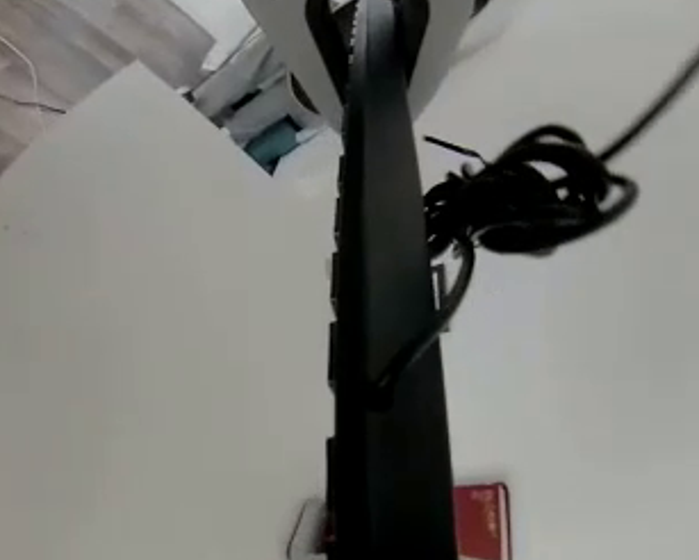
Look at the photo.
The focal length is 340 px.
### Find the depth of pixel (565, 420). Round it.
36cm.

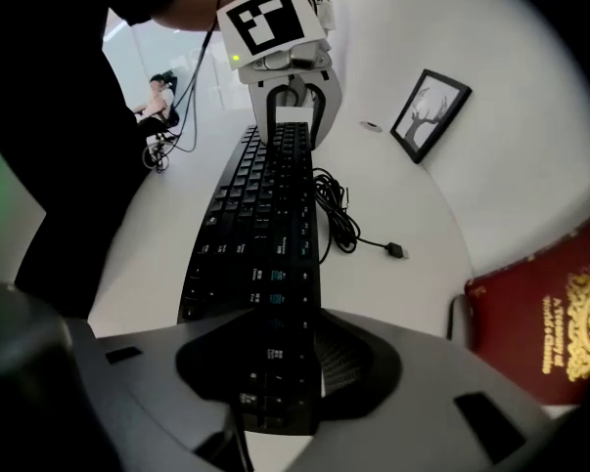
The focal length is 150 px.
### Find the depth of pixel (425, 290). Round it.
14cm.

